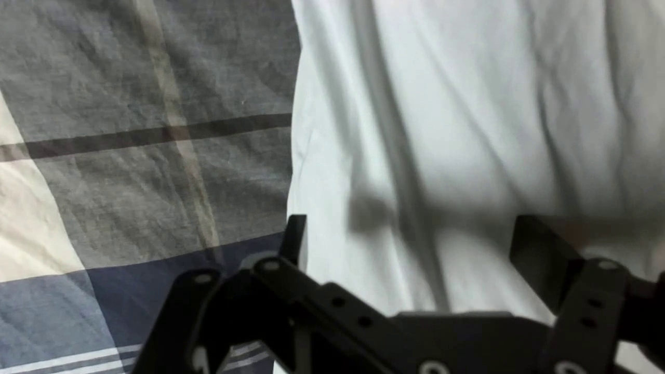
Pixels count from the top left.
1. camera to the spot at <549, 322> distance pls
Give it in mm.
170 millimeters
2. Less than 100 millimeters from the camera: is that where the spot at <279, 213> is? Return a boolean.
False
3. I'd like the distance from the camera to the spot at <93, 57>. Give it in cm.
20 centimeters
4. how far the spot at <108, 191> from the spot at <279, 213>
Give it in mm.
102 millimeters
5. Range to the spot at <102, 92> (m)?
0.20 meters
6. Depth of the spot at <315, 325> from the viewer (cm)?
9 centimeters
